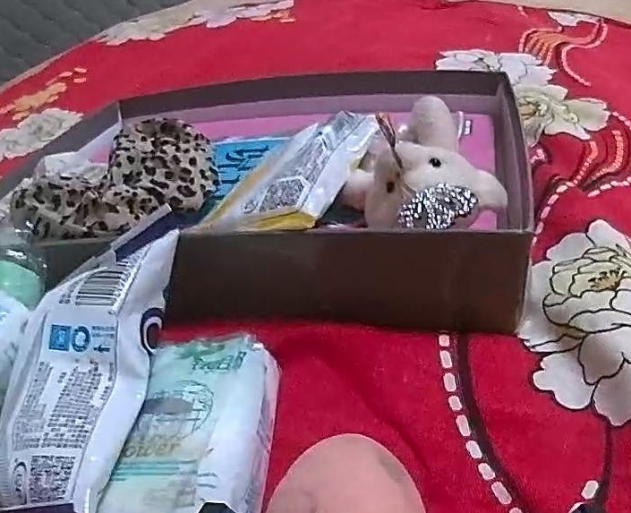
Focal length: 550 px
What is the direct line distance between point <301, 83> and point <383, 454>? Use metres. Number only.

0.316

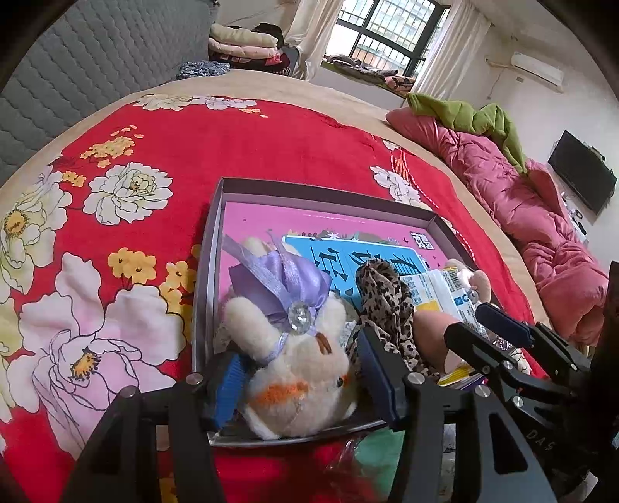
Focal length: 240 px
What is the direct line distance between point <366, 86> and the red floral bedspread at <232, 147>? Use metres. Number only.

2.773

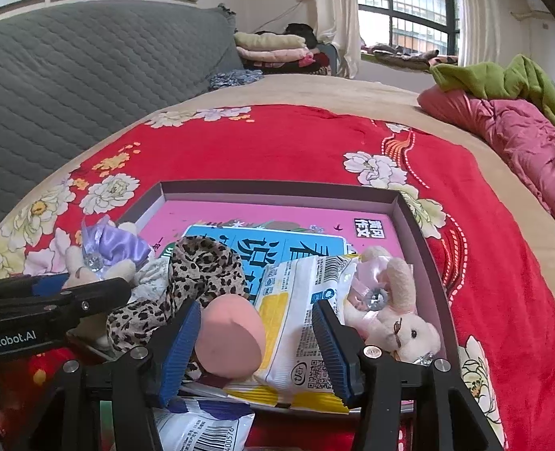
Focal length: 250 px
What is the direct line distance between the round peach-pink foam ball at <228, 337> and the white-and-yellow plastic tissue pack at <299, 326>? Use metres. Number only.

0.044

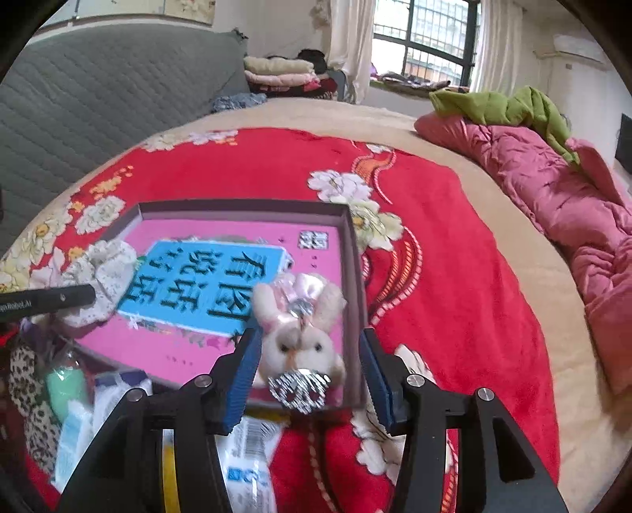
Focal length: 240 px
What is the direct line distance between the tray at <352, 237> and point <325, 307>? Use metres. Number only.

0.103

